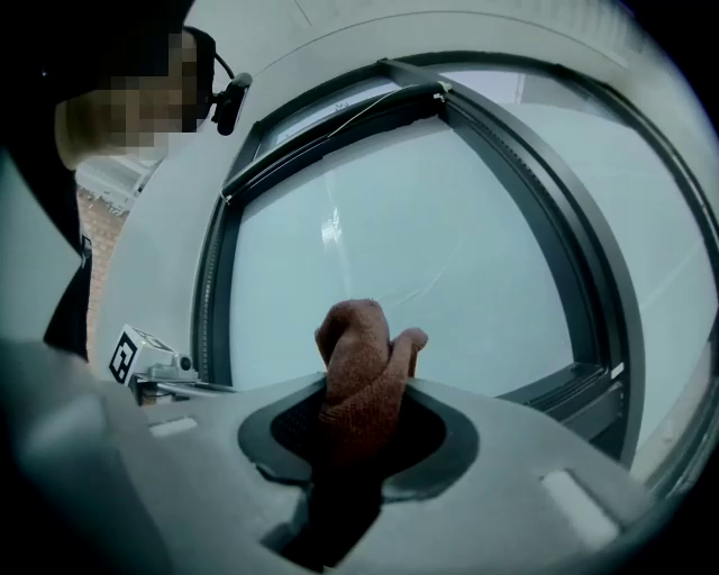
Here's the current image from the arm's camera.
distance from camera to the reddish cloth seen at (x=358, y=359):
76 millimeters.
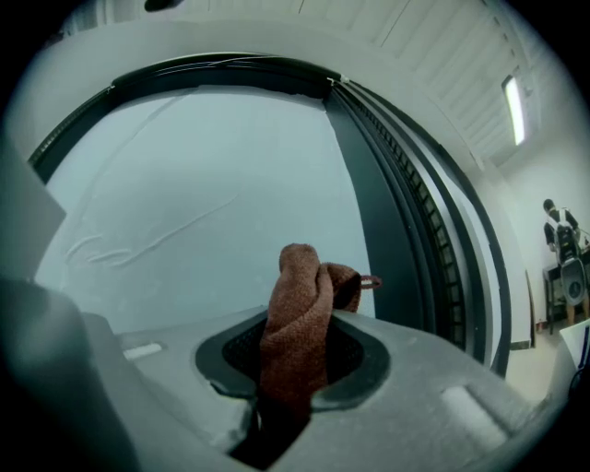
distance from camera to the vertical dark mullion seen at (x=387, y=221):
133 millimeters.
